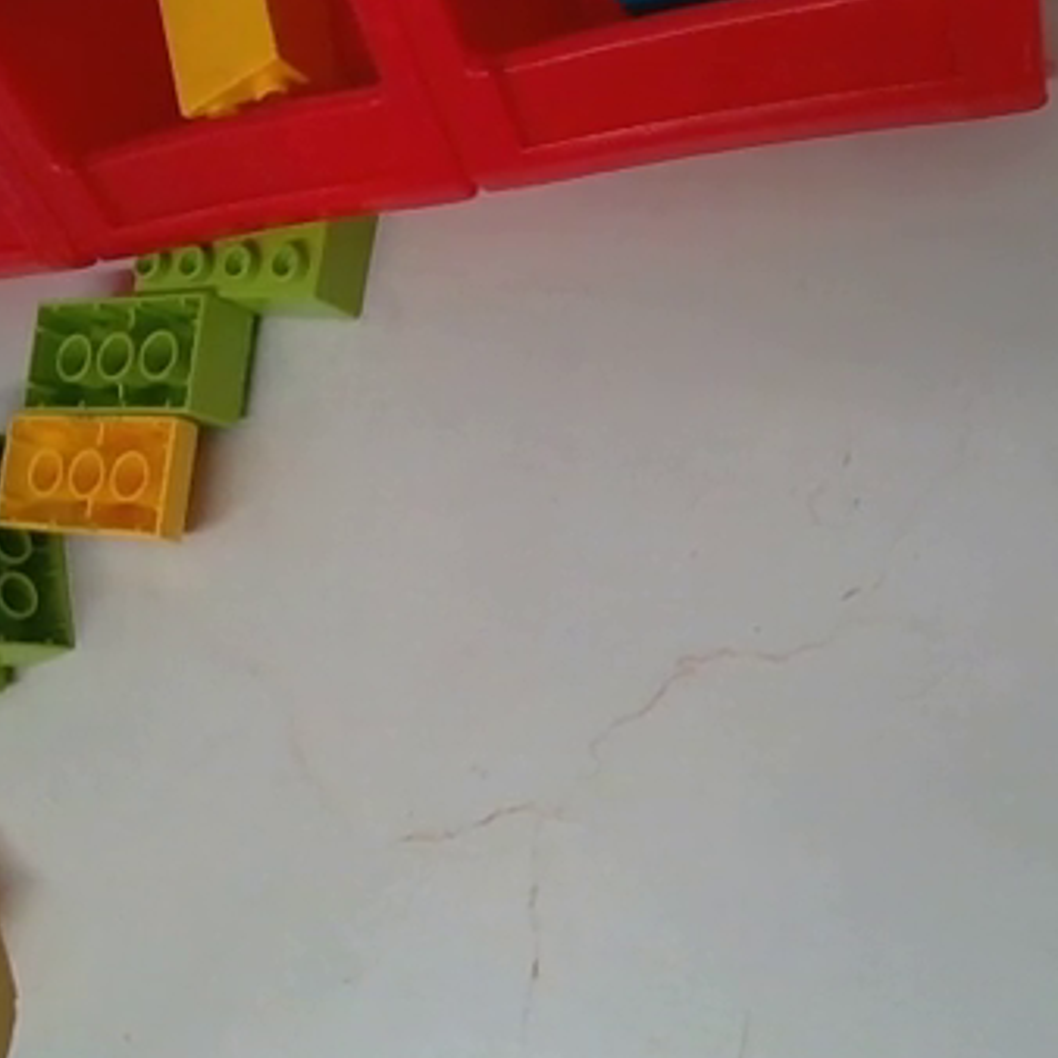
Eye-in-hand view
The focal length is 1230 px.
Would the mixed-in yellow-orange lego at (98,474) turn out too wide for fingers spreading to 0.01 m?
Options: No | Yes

Yes

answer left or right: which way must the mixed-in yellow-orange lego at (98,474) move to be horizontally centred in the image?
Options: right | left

right

